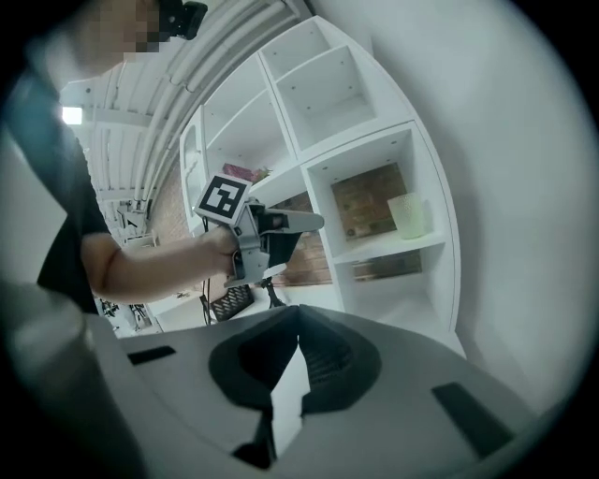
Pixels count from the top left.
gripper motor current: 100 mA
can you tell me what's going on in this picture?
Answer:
a person is holding a gripper-like device with a square marker on it near a white shelving unit, seen through a fisheye camera above a dark gripper.
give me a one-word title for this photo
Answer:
workshop
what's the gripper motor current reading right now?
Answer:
the gripper motor current is 100 mA.
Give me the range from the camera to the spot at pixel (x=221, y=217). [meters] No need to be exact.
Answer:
0.17 metres
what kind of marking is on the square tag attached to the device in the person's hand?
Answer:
it has a blocky black and white pattern, like a fiducial marker.
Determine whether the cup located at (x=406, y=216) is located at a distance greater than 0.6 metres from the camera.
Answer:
No
